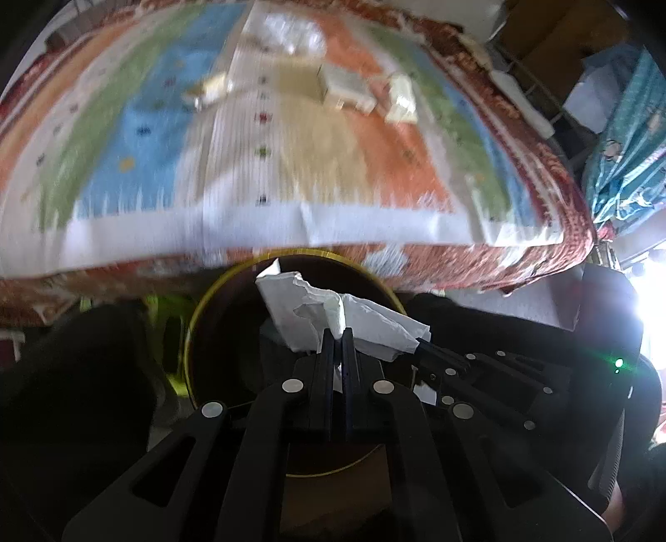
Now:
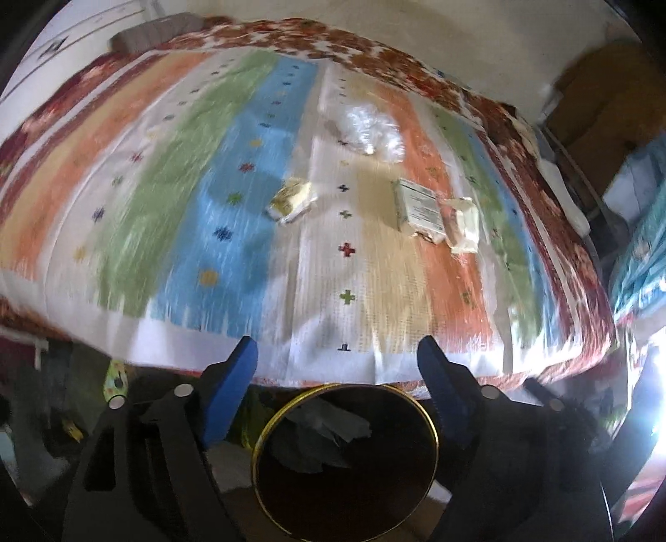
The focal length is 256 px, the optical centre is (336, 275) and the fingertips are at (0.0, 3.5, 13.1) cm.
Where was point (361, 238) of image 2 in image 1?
[279, 107]
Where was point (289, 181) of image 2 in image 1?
[206, 77]
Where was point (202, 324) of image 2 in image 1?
[119, 206]
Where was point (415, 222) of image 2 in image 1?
[338, 91]
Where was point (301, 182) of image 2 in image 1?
[216, 75]
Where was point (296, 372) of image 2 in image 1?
[213, 236]
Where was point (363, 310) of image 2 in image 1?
[281, 162]
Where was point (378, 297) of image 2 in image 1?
[298, 152]
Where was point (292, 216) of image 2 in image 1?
[208, 101]
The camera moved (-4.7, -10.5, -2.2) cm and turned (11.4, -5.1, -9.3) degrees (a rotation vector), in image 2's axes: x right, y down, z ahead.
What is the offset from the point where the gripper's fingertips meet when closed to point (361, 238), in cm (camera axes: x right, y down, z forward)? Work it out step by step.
Same point in image 1: (279, 107)
Lens distortion: too large to triangulate
Depth by eye ≈ 31.7 cm
Right of the camera = (x - centre x) * depth / focal length = (361 - 336) * 31.7 / 256 = 3.1 cm
Down from the camera = (y - centre y) * depth / focal length = (238 - 275) * 31.7 / 256 = -4.6 cm
From the fingertips = (right, down, depth) - fingertips = (3.1, -4.6, 31.7) - (0.0, 3.5, 13.1) = (3.1, -8.1, 18.6) cm
Is that point where the fingertips would close? no
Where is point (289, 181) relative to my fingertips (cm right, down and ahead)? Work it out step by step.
Same point in image 1: (206, 77)
Lens distortion: too large to triangulate
Depth by eye ≈ 30.1 cm
Right of the camera ≈ -5.9 cm
Down from the camera ≈ -11.7 cm
From the fingertips = (right, down, depth) - fingertips = (-5.9, -11.7, 30.1) - (0.0, 3.5, 13.1) = (-5.9, -15.2, 17.0) cm
Is that point where the fingertips would close? no
